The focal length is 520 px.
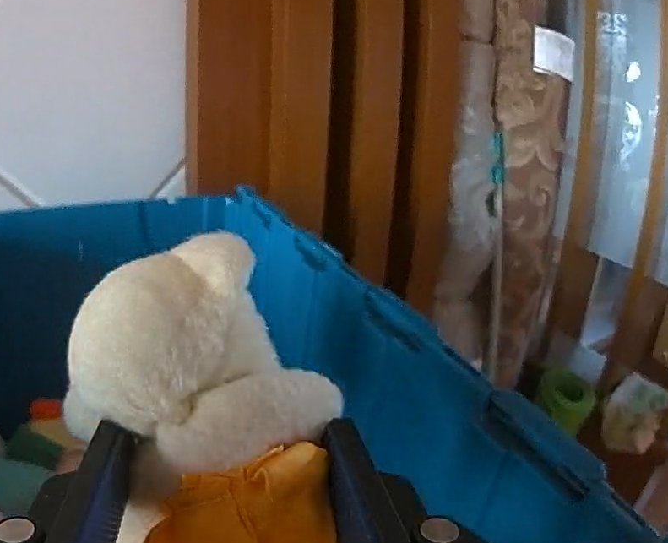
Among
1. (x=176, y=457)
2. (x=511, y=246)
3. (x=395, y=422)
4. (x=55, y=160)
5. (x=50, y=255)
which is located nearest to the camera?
(x=176, y=457)

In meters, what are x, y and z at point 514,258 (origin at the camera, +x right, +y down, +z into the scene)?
(0.384, -0.028, 1.056)

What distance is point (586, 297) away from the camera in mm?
1283

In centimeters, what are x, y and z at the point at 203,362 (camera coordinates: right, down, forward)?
(-2.7, 1.9, 10.5)

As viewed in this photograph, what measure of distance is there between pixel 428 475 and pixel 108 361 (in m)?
0.188

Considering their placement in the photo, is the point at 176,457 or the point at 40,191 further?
the point at 40,191

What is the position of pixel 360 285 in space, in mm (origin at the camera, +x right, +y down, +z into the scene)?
(16, 8, 314)

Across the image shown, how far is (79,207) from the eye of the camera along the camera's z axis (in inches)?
19.22

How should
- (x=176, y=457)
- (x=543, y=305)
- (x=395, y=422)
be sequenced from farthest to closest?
(x=543, y=305) → (x=395, y=422) → (x=176, y=457)

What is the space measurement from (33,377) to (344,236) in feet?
1.821

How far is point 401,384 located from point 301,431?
0.165 metres

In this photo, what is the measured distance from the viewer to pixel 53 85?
25.95 inches

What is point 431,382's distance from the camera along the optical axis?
0.246 meters

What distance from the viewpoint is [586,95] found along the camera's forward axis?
1063mm

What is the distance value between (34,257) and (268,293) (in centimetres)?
25.8

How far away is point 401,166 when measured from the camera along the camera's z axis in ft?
3.037

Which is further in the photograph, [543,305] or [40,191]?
[543,305]

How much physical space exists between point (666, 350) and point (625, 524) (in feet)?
9.236

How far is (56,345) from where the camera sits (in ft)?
1.669

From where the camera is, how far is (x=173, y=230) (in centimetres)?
53.8

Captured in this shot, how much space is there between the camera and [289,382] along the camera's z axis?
11.4 cm

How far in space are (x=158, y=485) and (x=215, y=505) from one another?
0.048 ft

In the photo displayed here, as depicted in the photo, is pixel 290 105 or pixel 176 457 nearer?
pixel 176 457
